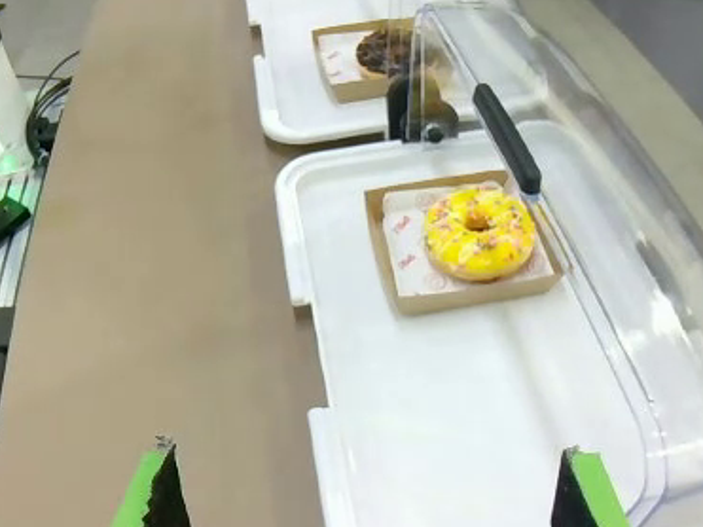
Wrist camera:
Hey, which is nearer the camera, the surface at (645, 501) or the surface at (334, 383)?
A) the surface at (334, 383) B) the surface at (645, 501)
B
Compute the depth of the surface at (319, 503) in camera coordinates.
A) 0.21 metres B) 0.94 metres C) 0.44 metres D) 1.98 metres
C
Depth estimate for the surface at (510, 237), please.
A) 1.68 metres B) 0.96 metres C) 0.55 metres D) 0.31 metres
C
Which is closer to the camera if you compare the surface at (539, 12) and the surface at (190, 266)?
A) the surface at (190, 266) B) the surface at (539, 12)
A
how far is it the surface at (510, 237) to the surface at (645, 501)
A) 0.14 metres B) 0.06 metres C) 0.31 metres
C
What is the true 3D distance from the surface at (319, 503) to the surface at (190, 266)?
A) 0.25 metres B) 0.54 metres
A
